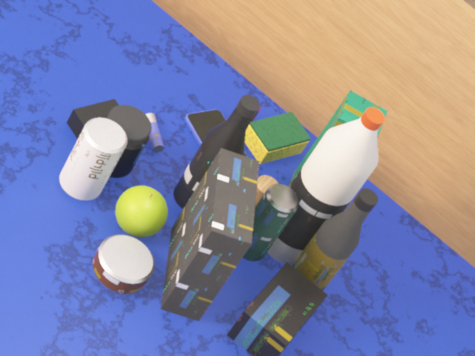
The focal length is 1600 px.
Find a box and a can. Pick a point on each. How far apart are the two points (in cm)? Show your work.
Box: at (277, 313), depth ≈ 229.6 cm
Can: at (123, 264), depth ≈ 227.9 cm
Gap in the image plane ≈ 23.0 cm
Depth gap = 229.6 - 227.9 = 1.7 cm
Straight-line distance = sqrt(gap in the image plane^2 + depth gap^2) = sqrt(23.0^2 + 1.7^2) = 23.1 cm
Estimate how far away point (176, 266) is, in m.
2.293
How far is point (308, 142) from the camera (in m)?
2.592
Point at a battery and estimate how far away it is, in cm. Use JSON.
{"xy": [155, 134], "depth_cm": 248.6}
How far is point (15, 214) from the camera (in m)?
2.303
